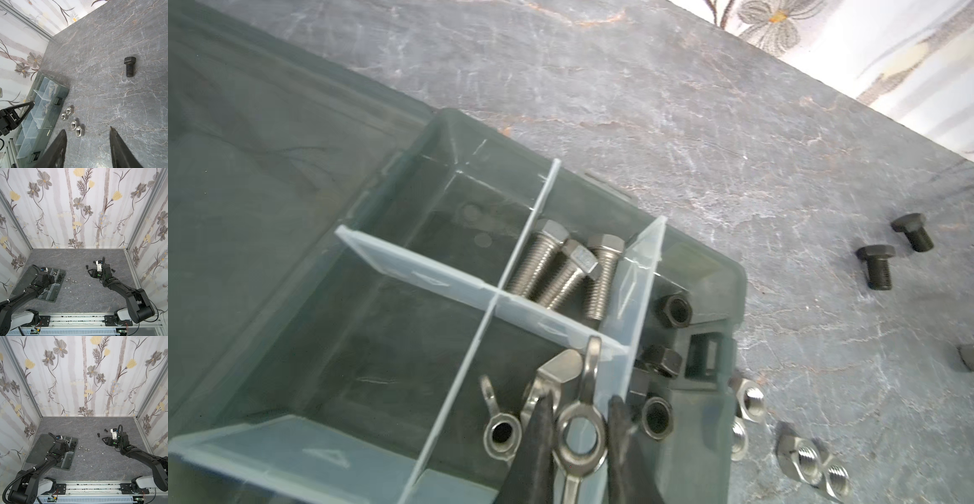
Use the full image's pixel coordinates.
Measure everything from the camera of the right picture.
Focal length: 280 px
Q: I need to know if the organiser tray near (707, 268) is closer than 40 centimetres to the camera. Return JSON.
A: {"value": true}
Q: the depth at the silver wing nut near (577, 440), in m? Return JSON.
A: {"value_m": 0.09}
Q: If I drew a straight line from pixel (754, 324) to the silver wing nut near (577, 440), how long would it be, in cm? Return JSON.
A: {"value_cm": 20}
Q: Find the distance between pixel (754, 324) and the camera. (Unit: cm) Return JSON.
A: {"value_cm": 22}
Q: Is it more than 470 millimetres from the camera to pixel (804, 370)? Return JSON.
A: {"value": false}
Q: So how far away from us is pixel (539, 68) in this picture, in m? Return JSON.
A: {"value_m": 0.25}
